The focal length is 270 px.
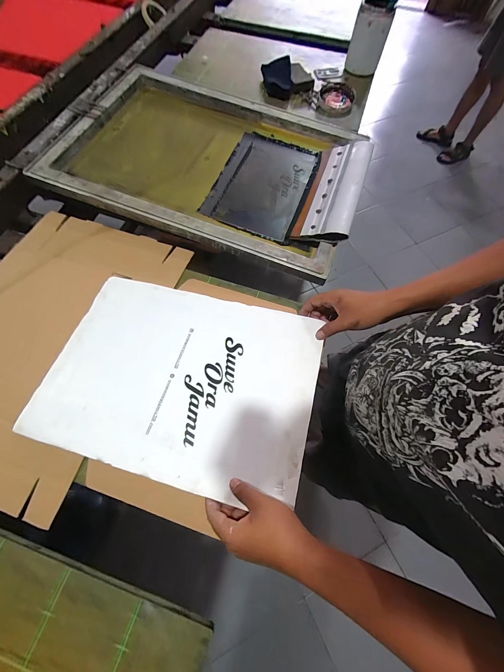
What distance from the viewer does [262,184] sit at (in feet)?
2.077

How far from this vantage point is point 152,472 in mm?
363

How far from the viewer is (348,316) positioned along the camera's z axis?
0.404 metres

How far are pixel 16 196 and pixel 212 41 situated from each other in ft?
2.731

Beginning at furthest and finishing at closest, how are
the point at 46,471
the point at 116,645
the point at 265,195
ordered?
the point at 265,195, the point at 46,471, the point at 116,645

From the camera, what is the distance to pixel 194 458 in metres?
0.369

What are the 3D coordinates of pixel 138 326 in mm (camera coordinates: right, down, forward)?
(-196, -17, 464)

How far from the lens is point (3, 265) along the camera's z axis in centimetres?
51.7

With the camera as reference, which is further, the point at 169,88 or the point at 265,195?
the point at 169,88

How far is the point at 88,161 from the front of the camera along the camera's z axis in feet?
1.966

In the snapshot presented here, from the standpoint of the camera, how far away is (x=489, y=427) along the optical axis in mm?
211

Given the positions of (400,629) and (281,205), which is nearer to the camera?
(400,629)

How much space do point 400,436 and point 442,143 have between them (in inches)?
108.18

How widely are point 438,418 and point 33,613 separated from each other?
52.1 centimetres

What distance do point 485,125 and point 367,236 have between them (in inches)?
48.90

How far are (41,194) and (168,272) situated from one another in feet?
1.341

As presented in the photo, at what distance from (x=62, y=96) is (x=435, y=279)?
101.8 cm

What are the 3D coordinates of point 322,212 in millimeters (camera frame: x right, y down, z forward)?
(147, -257, 559)

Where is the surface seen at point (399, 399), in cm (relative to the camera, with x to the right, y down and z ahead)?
(15.9, 6.9, 29.1)

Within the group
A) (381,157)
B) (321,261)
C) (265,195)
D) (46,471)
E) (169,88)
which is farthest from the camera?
(381,157)

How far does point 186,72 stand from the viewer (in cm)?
83.8

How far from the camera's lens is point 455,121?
6.239 ft

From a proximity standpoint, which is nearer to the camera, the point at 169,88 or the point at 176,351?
the point at 176,351
